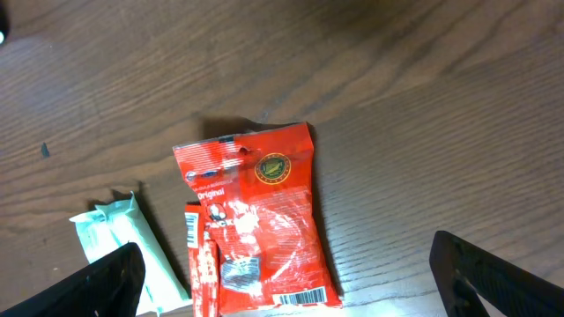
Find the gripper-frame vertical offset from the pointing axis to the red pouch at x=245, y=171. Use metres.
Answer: Down: 0.035 metres
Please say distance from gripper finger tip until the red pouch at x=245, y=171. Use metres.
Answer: 0.141 metres
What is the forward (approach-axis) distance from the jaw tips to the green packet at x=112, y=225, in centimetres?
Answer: 14.8 centimetres
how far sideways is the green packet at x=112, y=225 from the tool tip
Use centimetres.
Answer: Left: 16.2 centimetres
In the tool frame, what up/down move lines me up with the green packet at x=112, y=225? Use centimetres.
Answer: Down: 10.3 centimetres
